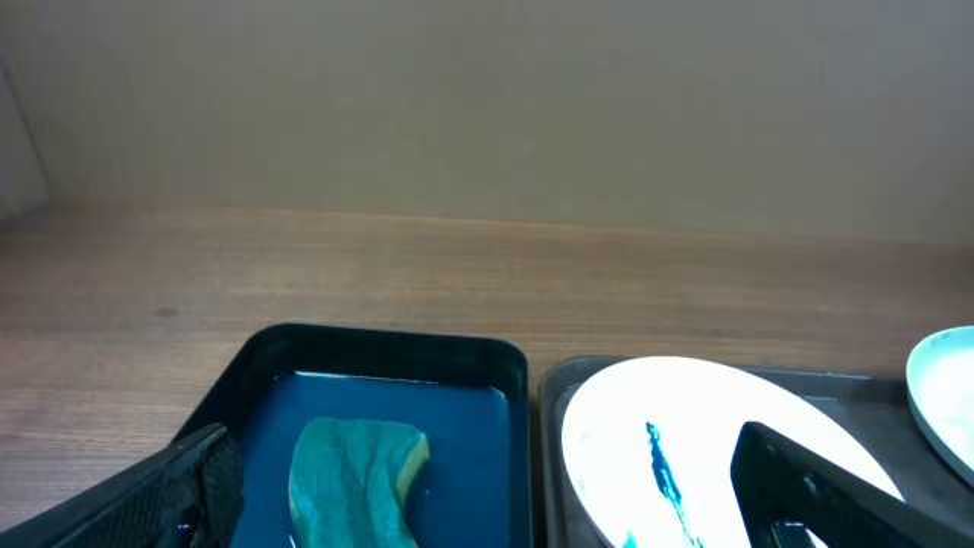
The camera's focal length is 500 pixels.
pre-approach fingertip alignment for the sponge at (359, 457)	6.7 cm to the left, then 12.9 cm down
side offset from the jaws to the plate at (658, 413)	11.7 cm to the right
the plate at (658, 413) forward offset from the jaw tips along the gripper's axis	19.3 cm
fingertip advance needed to reach the sponge at (359, 457)	12.0 cm
